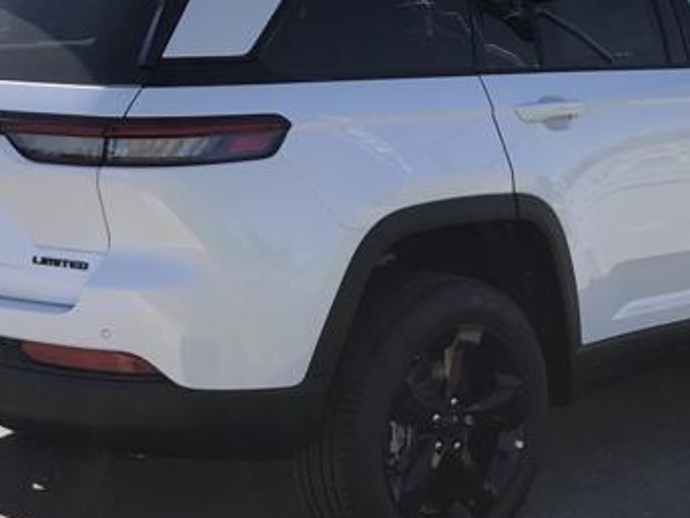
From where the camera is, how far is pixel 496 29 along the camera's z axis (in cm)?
399

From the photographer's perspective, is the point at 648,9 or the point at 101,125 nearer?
the point at 101,125

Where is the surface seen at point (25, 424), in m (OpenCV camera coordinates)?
(-0.80, 0.41, 3.54)

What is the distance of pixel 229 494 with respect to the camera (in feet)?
14.8

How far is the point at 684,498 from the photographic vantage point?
4.46 metres

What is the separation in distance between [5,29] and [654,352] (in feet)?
7.13

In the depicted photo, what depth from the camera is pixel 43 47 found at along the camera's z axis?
3.52 meters

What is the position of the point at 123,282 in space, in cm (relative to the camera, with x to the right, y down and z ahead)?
(-52, 5, 329)

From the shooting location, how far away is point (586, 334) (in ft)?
13.5

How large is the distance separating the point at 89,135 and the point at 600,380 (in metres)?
1.79

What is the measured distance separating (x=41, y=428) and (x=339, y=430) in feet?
2.43

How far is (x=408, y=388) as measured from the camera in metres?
3.75

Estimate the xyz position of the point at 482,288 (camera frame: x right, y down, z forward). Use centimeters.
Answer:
(38, 8, 384)

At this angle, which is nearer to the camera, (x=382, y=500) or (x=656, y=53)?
(x=382, y=500)

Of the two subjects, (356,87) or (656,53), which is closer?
(356,87)

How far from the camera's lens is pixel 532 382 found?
156 inches

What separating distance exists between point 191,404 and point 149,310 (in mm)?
257

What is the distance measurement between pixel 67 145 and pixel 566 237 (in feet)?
4.79

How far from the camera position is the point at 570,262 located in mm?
3996

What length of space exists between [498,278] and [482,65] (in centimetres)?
63

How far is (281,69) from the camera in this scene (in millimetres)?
3443
